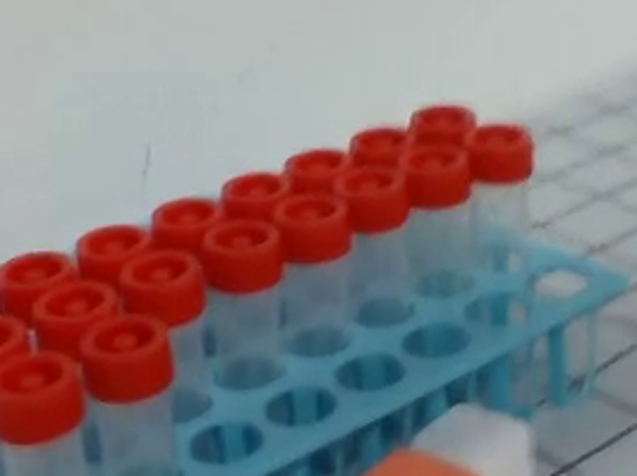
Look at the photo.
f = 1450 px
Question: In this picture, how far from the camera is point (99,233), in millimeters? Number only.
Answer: 540

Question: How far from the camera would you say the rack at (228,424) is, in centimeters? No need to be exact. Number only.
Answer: 52

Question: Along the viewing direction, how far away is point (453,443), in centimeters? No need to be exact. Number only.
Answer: 53

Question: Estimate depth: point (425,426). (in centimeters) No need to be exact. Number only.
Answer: 55

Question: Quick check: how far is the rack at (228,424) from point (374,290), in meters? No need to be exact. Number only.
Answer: 0.08

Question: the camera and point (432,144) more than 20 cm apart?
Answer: yes

